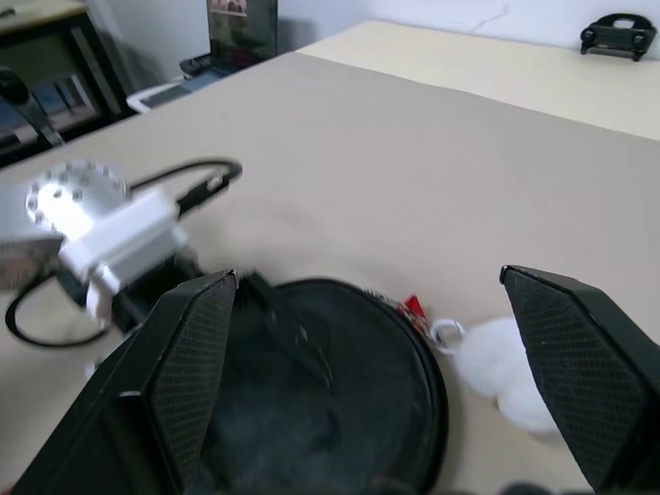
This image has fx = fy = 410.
Input: Which is the far one, pixel (x=139, y=368) or pixel (x=108, y=242)?
Output: pixel (x=108, y=242)
Input: Find the real distance, not the image one, between pixel (x=308, y=287) and pixel (x=204, y=294).
Output: 19.9 cm
Input: What is the distance between the camera and pixel (x=183, y=454)?
Output: 6.8 cm
Input: Measure how far pixel (x=139, y=368) and pixel (x=183, y=454) are from each other.
Output: 1.8 cm
Input: At what distance from the camera does pixel (x=626, y=43) appear?
Output: 52.7 cm
Input: Report the depth value at pixel (x=308, y=287).
Output: 27.9 cm
Input: Which of the two, pixel (x=204, y=294) or pixel (x=173, y=241), is further from the camera?
Output: pixel (x=173, y=241)
